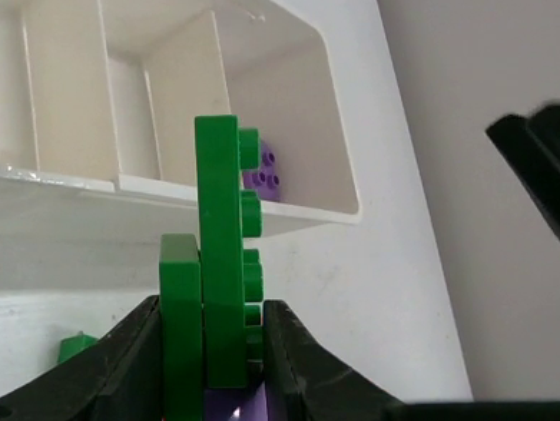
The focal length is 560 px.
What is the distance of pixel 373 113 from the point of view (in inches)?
27.46

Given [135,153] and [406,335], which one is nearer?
[135,153]

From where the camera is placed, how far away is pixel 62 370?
0.296 ft

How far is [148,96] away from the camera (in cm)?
36.5

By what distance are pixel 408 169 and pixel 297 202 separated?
15.62 inches

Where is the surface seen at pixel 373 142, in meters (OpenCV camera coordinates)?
(0.109, -0.079, 0.673)

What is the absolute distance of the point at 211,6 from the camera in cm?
33.4

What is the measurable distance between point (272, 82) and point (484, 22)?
19.78 inches

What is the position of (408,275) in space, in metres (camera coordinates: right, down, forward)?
(0.148, 0.076, 0.652)

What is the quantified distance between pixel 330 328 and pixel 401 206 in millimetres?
262

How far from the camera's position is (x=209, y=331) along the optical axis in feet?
0.417

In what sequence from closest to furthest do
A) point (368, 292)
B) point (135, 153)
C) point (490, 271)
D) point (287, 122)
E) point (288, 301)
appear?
point (135, 153) < point (287, 122) < point (288, 301) < point (368, 292) < point (490, 271)

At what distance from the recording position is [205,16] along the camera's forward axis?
33.6 centimetres

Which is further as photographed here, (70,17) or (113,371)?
(70,17)

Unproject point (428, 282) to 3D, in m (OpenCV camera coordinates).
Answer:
(0.184, 0.090, 0.700)

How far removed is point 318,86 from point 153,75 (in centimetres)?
11.0

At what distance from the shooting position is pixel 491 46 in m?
0.781

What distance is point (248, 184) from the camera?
0.364 meters

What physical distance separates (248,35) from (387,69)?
0.452 m

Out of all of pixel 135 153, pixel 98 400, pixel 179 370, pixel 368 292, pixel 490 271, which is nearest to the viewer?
pixel 98 400

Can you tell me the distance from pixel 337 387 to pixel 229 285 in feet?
0.159

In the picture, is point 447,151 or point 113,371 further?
point 447,151

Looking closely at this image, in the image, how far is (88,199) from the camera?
0.695ft
